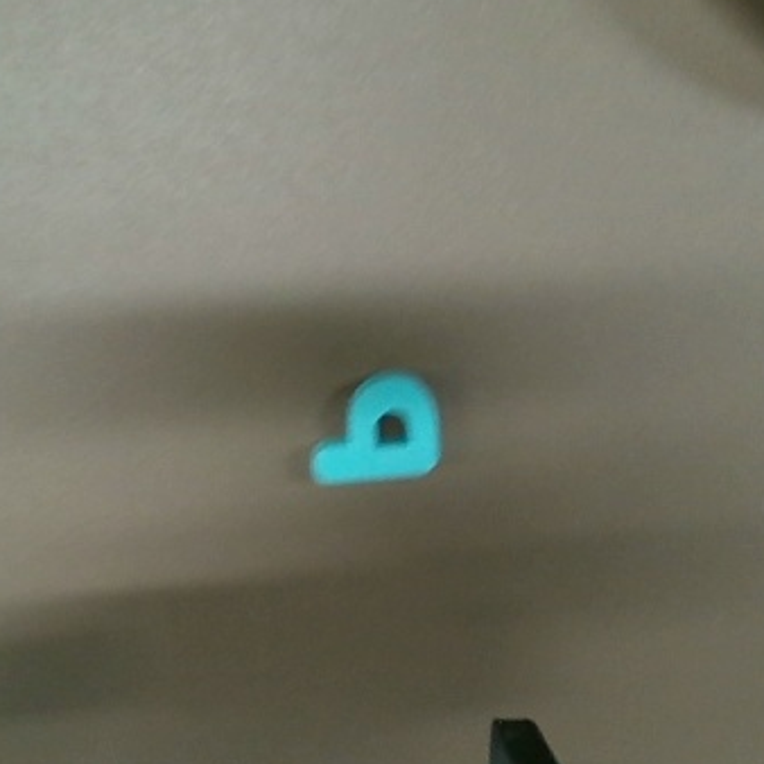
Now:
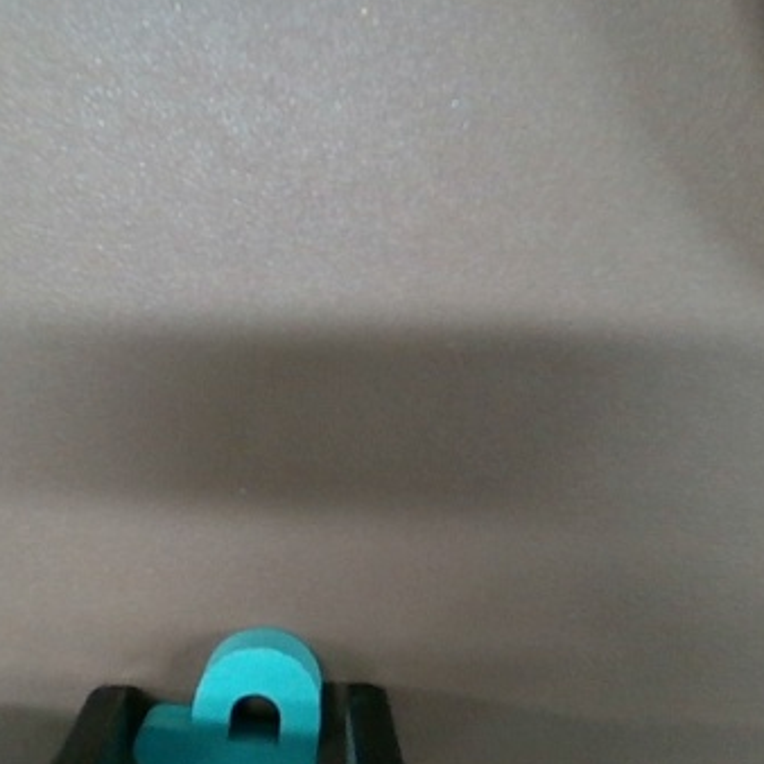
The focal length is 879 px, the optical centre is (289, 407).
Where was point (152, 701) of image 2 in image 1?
[315, 440]
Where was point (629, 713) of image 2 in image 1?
[635, 384]
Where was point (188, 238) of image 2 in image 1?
[289, 110]
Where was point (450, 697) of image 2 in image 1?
[515, 396]
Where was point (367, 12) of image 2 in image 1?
out of view
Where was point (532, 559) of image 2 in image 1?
[553, 289]
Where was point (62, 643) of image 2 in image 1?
[247, 411]
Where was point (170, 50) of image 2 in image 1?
out of view
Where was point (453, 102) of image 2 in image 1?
out of view
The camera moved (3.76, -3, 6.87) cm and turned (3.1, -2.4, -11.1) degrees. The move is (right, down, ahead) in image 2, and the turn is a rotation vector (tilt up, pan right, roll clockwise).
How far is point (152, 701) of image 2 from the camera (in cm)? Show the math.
Match in image 1: (315, 440)
Lens distortion: small
Without the rotation = (315, 440) rotated by (-3.1, 2.4, 11.1) degrees = (340, 496)
Parallax in y = 496 - 701 = -205 px
Pixels from centre = 496 - 407 = 89 px
Depth = (focal length × move down - pixels from centre × move ahead) / parallax = (879 × (-3) - 89 × 6.87) / (-205) = (-2637 - 611.43) / (-205) = -3248.43 / (-205) = 15.8 cm
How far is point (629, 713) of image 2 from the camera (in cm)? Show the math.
Match in image 1: (635, 384)
Lens distortion: small
Without the rotation = (635, 384) rotated by (-3.1, 2.4, 11.1) degrees = (672, 503)
Parallax in y = 503 - 713 = -210 px
Pixels from centre = 503 - 407 = 96 px
Depth = (focal length × move down - pixels from centre × move ahead) / parallax = (879 × (-3) - 96 × 6.87) / (-210) = (-2637 - 659.52) / (-210) = -3296.52 / (-210) = 15.7 cm
